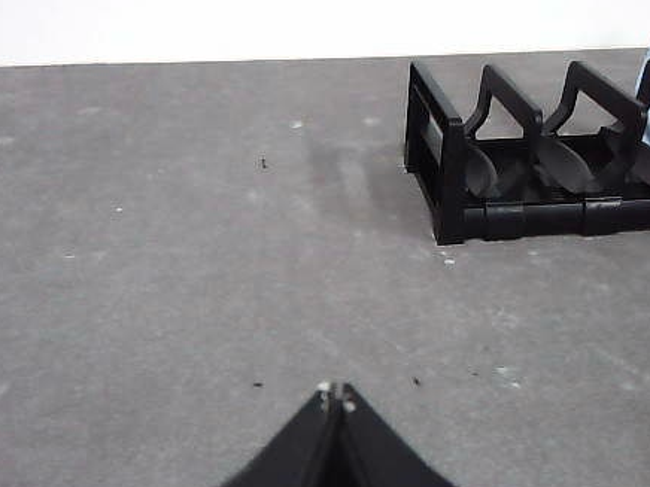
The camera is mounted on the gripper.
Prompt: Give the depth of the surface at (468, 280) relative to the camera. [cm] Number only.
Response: 37.9

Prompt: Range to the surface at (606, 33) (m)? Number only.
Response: 0.788

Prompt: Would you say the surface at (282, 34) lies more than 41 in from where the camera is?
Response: no

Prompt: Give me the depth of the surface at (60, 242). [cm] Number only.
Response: 42.0

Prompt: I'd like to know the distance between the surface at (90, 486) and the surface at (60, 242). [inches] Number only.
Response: 7.7

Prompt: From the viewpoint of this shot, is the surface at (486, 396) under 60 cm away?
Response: yes

